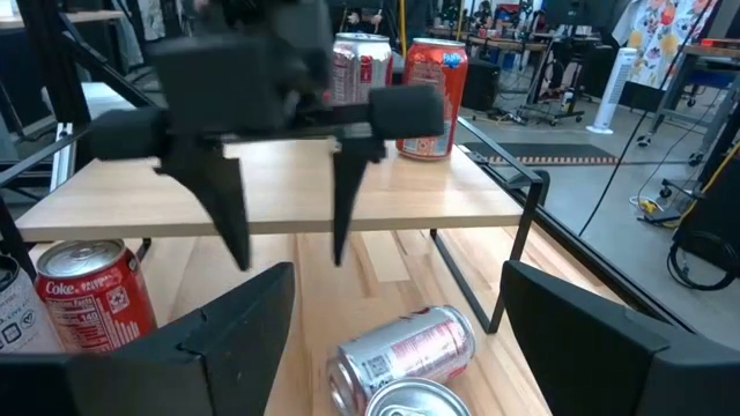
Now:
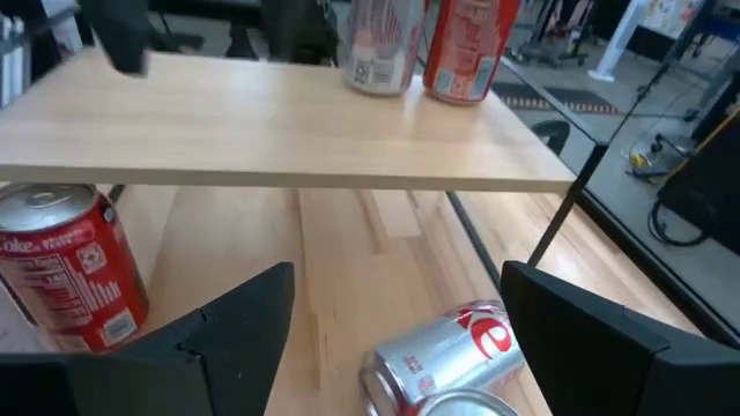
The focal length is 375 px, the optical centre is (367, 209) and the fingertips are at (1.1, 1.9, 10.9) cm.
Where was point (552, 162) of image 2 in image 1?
[505, 201]
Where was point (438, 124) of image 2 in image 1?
[410, 177]
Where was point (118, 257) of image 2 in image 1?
[138, 299]
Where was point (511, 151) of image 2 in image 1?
[471, 195]
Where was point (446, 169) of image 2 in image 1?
[416, 211]
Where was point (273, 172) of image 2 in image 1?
[267, 220]
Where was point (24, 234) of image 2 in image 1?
[68, 279]
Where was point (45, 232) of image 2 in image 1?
[84, 277]
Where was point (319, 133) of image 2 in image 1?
[308, 190]
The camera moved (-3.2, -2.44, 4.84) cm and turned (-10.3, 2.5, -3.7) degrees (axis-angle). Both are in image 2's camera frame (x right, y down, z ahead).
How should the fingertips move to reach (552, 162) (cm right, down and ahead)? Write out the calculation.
Match in image 1: (505, 201)
Lens distortion: small
Corrected for the turn = (505, 201) rotated by (10.3, -2.5, 3.7) degrees = (491, 142)
Disparity in x = 491 - 552 = -61 px
Pixels from centre = 491 - 367 = 124 px
Depth = (focal length · move right - pixels from centre · move ahead) / disparity = (375 · (-3.2) - 124 · 4.84) / (-61) = (-1200 - 600.16) / (-61) = -1800.16 / (-61) = 29.5 cm
Right of the camera = (x - centre x) · depth / focal length = (552 - 367) · 29.5 / 375 = 14.6 cm
Down from the camera = (y - centre y) · depth / focal length = (162 - 209) · 29.5 / 375 = -3.7 cm
From the fingertips = (right, down, depth) - fingertips = (14.6, -3.7, 29.5) - (1.1, 1.9, 10.9) = (13.5, -5.6, 18.6) cm
Would the fingertips close on that exact spot? no
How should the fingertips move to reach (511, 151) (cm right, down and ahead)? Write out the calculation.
Match in image 1: (471, 195)
Lens distortion: small
Corrected for the turn = (471, 195) rotated by (10.3, -2.5, 3.7) degrees = (458, 133)
Disparity in x = 458 - 511 = -53 px
Pixels from centre = 458 - 367 = 91 px
Depth = (focal length · move right - pixels from centre · move ahead) / disparity = (375 · (-3.2) - 91 · 4.84) / (-53) = (-1200 - 440.44) / (-53) = -1640.44 / (-53) = 31.0 cm
Right of the camera ≈ 12.0 cm
Down from the camera ≈ -4.7 cm
From the fingertips = (right, down, depth) - fingertips = (12.0, -4.7, 31.0) - (1.1, 1.9, 10.9) = (10.9, -6.6, 20.1) cm
Would the fingertips close on that exact spot? no
